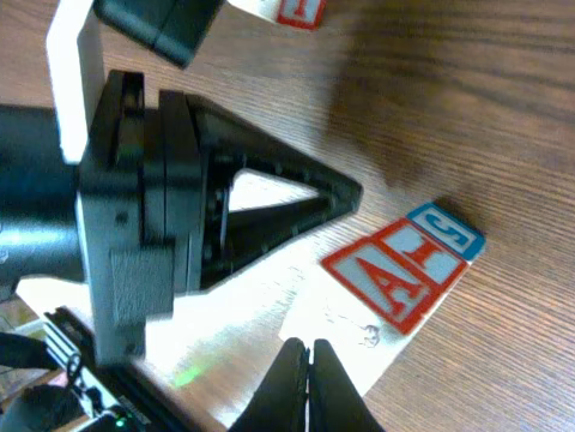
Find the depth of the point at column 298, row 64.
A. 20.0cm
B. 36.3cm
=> A
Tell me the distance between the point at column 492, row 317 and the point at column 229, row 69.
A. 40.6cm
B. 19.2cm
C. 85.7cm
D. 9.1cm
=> B
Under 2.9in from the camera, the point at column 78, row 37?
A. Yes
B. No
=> B
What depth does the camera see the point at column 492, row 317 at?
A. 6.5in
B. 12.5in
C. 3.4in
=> A
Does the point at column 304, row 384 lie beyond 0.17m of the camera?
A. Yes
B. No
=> B
